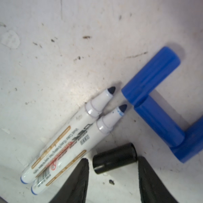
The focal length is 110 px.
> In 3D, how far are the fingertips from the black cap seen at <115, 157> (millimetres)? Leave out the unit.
9
